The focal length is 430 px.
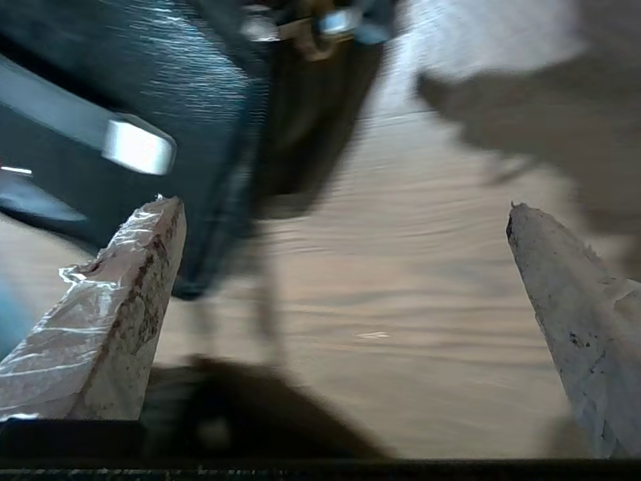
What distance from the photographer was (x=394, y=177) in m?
0.37

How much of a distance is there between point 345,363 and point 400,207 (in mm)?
212

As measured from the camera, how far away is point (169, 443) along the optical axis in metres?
0.48

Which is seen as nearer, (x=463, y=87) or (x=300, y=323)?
(x=463, y=87)

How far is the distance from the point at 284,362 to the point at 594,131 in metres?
0.40

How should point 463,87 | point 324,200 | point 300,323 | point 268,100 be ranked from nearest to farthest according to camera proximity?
point 268,100 → point 463,87 → point 324,200 → point 300,323

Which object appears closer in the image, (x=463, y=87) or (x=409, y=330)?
(x=463, y=87)

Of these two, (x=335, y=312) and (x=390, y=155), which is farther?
(x=335, y=312)

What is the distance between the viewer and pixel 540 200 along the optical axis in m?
0.34

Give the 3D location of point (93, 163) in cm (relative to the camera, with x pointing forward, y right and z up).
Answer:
(25.0, -13.3, 4.5)

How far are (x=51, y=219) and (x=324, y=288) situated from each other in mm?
259

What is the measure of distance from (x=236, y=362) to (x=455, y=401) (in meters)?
0.27

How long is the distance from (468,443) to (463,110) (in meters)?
0.39

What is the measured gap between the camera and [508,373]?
439mm

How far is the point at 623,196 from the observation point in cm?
32.5

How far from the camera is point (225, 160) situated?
0.23 meters

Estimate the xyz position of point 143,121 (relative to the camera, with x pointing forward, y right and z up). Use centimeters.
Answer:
(22.9, -9.4, 6.3)

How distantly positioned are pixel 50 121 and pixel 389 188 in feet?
0.83

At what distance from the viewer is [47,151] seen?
0.832 feet

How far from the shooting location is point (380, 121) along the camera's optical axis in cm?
35.0

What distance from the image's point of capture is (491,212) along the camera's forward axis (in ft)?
1.19

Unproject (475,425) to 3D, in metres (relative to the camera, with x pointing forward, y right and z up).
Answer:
(0.494, 0.177, -0.211)

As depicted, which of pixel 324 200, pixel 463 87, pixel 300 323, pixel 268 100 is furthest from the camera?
pixel 300 323
